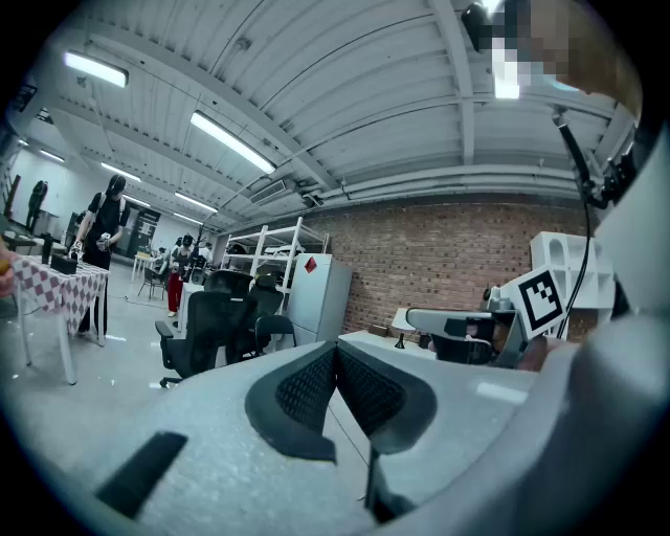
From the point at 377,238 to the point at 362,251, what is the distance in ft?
0.90

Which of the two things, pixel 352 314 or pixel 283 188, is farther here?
pixel 283 188

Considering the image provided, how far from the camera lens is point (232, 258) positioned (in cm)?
392.2

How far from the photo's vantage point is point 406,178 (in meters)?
1.62

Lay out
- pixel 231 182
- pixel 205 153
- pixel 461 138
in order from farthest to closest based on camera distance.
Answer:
pixel 231 182
pixel 205 153
pixel 461 138

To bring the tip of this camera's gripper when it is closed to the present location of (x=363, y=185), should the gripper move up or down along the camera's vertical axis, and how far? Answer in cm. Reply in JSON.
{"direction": "up", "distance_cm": 105.3}

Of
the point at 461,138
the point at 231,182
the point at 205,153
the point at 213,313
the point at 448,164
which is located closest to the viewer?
the point at 213,313

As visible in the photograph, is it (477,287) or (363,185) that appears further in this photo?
(363,185)

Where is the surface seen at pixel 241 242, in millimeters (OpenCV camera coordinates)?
(-2411, -522, 3682)

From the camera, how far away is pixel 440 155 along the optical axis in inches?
60.04

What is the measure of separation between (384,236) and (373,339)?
4.226ft

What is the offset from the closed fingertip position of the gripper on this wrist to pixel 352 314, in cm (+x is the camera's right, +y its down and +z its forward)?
(21.2, 63.4, 191.4)

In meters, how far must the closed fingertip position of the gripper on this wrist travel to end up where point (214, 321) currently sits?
1.07

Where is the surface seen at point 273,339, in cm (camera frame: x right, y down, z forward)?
(-76.9, 96.0, 178.0)

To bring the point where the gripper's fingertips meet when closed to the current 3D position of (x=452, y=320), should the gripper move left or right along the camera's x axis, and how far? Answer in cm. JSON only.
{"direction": "right", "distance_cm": 12.5}

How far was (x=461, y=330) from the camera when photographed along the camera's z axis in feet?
0.47

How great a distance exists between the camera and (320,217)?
281.1cm

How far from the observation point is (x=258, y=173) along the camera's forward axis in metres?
2.52

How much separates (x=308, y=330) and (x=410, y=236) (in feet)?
5.34

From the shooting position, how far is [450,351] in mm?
169

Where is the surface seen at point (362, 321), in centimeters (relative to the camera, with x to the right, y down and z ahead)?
(34.3, 75.2, 191.6)

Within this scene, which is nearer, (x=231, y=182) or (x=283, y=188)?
(x=283, y=188)

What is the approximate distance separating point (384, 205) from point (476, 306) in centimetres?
170.3

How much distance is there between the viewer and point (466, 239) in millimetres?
1458

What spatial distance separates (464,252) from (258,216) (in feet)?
16.06

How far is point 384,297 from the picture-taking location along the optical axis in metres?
1.84

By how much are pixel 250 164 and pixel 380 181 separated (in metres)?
2.20
